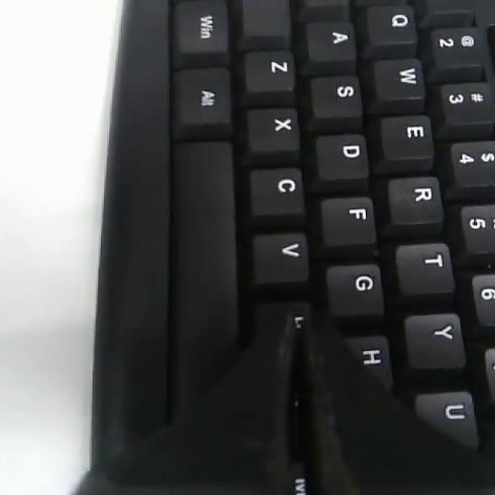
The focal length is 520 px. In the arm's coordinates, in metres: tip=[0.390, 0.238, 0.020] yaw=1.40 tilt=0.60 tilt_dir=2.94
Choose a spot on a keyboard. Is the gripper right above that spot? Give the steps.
Keyboard: at (382, 165)
Spot straight below the gripper: (295, 374)
Error right in the image ≈ 0.024 m
Error up in the image ≈ 0.058 m
Image right, in the arm's axes = (cos(yaw), sin(yaw)) = (cos(1.40), sin(1.40)) = (0.170, 0.985)
Image up, in the arm's axes = (-sin(yaw), cos(yaw)) = (-0.985, 0.170)
Move = error right × image right + error up × image up = 0.024 × (0.170, 0.985) + 0.058 × (-0.985, 0.170) = (-0.053, 0.034) m
New position = tip + move = (0.390, 0.238) + (-0.053, 0.034) = (0.337, 0.272) m
Length of the move = √((-0.053)² + 0.034²) = 0.063 m
Lined up (within 0.02 m)? 0.063 ≥ 0.02, so no
